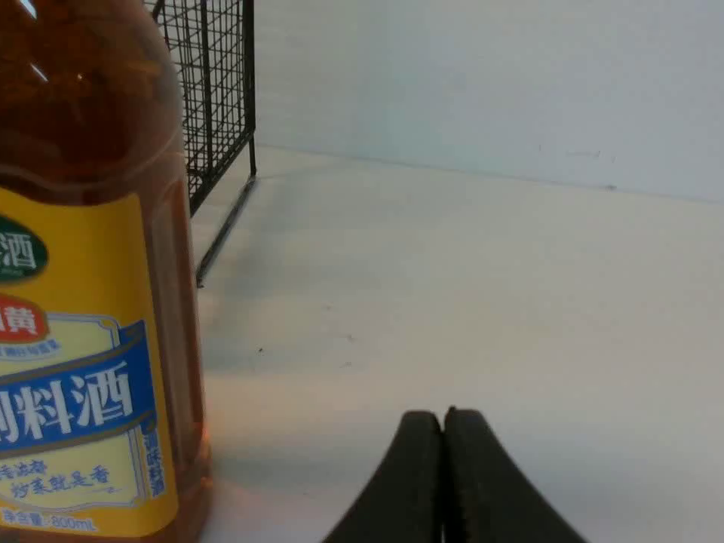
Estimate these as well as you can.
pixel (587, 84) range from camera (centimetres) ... 53
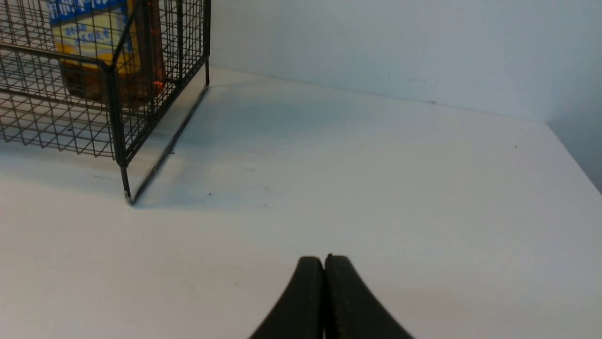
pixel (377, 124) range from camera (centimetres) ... 51
